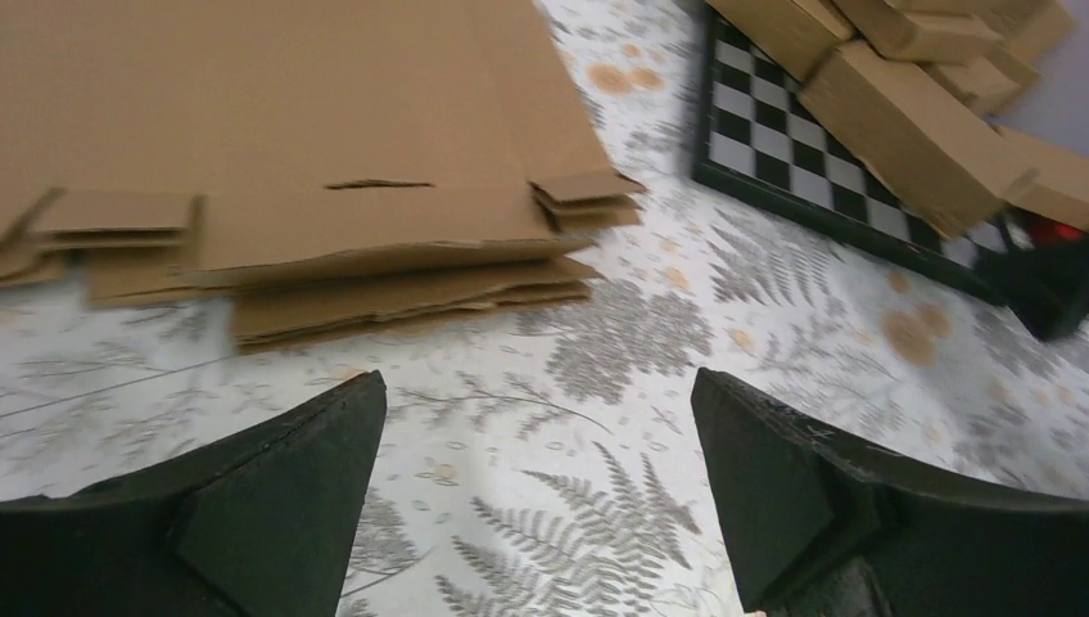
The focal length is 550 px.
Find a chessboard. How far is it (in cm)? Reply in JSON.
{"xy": [773, 161], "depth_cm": 44.2}
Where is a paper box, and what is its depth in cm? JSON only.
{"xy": [920, 37], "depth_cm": 46.1}
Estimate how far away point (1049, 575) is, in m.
0.049
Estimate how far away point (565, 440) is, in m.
0.292
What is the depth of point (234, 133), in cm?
30.8
